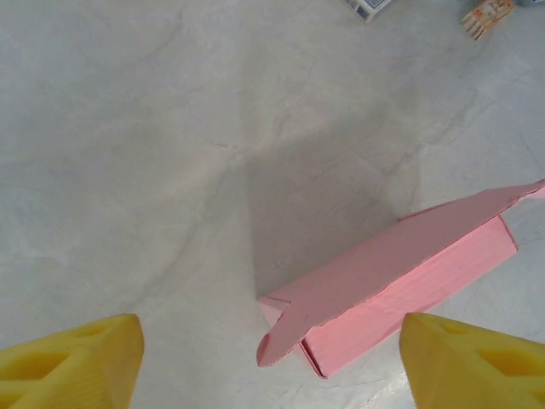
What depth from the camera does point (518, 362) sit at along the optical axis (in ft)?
0.228

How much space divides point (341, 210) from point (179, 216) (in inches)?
5.64

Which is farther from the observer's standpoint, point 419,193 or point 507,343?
point 419,193

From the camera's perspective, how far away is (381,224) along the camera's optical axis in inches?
12.10

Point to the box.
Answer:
(400, 281)

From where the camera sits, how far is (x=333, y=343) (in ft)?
0.581

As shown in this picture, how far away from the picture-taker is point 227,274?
275 mm

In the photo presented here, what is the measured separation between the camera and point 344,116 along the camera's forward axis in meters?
0.325

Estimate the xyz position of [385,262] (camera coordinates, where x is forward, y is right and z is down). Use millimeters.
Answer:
(184, 65, 31)

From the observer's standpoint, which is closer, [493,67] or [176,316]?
[176,316]

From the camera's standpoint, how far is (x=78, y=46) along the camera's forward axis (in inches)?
11.57

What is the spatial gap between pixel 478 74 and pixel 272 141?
0.250 meters

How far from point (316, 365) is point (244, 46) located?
0.932 ft

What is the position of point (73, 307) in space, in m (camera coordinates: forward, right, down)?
(0.251, -0.147, 0.077)

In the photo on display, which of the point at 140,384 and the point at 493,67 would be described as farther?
the point at 493,67

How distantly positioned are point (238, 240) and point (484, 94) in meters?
0.311

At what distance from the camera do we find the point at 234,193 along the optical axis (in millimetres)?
290

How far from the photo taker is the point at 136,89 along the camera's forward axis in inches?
11.60
